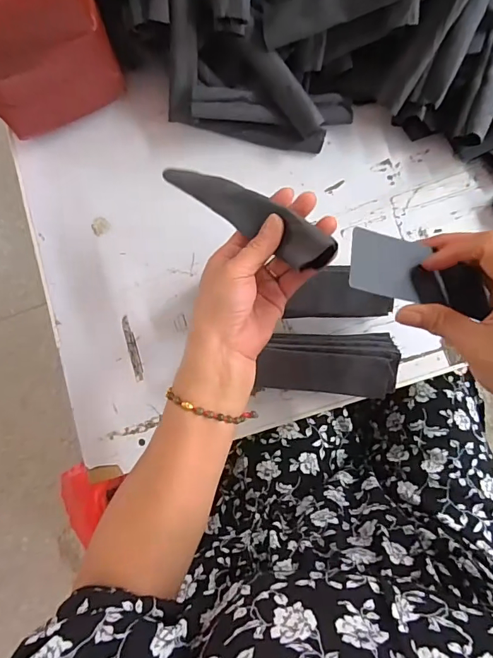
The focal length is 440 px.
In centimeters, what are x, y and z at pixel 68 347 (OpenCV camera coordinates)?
(-21.7, 2.3, 53.8)

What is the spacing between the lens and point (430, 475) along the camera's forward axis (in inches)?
20.64

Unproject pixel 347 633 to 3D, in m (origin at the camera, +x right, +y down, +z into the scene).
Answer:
(0.058, 0.176, 0.253)

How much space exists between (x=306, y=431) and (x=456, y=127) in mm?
390

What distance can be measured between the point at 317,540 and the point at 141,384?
0.26 meters

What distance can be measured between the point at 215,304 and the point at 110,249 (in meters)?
0.27

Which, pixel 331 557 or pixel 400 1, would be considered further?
pixel 400 1

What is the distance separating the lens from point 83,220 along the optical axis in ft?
1.85

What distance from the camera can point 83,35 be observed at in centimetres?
46.5

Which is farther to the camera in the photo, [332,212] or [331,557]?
[332,212]

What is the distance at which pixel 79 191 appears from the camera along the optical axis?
22.61 inches

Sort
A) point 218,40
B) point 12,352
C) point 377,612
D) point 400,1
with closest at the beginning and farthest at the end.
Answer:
point 377,612 < point 400,1 < point 218,40 < point 12,352

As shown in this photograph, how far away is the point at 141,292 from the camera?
1.760ft

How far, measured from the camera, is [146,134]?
581 mm

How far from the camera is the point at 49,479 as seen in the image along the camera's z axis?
137.1 cm

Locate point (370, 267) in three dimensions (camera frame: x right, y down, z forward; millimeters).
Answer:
(85, -42, 303)

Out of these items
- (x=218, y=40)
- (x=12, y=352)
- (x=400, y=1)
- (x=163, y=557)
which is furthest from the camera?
(x=12, y=352)

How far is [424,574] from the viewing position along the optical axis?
359 millimetres

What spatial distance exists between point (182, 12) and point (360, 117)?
0.23 metres

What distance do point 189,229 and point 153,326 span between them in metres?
0.13

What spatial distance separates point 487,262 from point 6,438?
58.52 inches

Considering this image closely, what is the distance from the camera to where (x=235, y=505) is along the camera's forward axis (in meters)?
0.54

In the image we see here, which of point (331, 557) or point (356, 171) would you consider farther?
point (356, 171)
